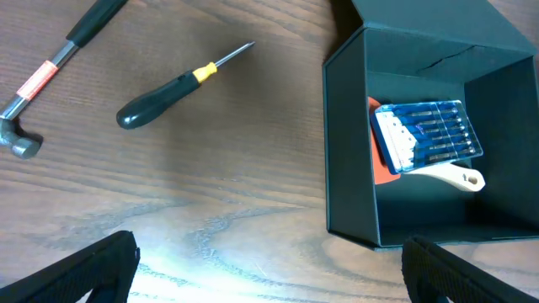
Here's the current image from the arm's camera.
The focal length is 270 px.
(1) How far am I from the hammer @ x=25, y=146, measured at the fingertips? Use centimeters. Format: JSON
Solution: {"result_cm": 23.0}
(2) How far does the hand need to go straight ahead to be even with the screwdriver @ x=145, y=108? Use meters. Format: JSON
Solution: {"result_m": 0.156}
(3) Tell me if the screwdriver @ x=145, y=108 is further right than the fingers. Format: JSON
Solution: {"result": false}
